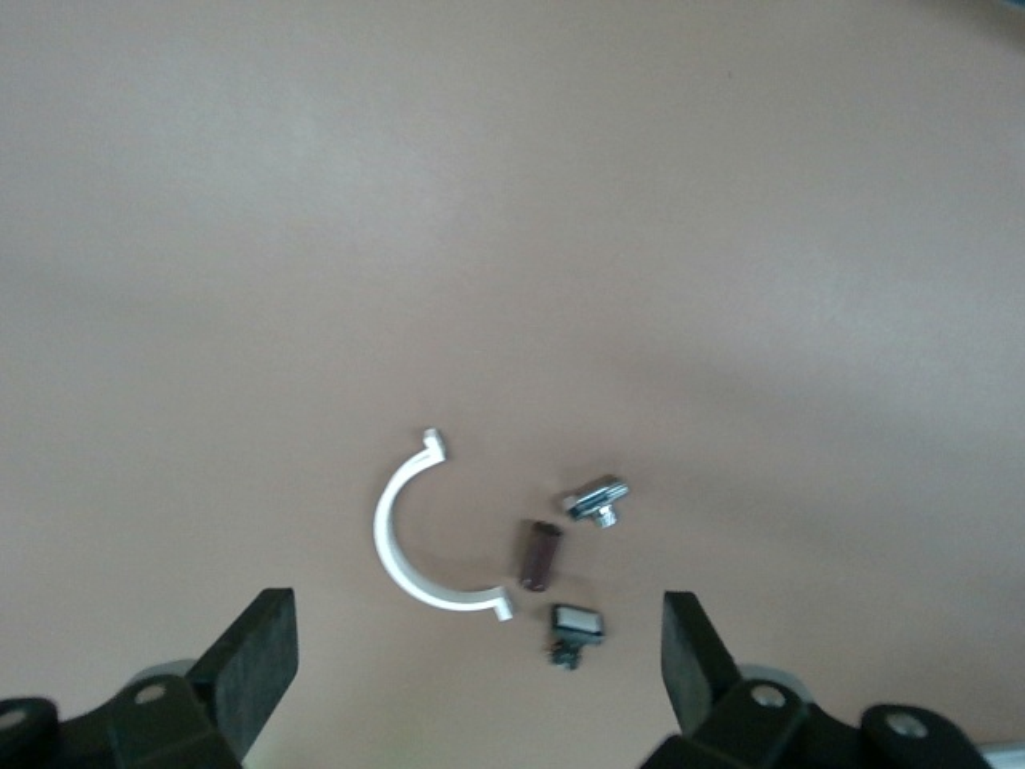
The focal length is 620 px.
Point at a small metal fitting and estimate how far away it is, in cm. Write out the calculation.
Pixel: (593, 500)
Opposite edges: (586, 518), (603, 476)
Size in pixels = √((603 - 586)² + (518 - 476)²) = 45 px
Real size ≈ 4.3 cm
Depth = focal length · real size / size in pixels = 620 · 4.3 / 45 = 59.2 cm
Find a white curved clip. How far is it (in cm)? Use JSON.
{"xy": [410, 580], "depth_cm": 59.9}
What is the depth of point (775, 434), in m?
0.585
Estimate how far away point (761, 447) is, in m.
0.587
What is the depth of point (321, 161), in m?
0.534
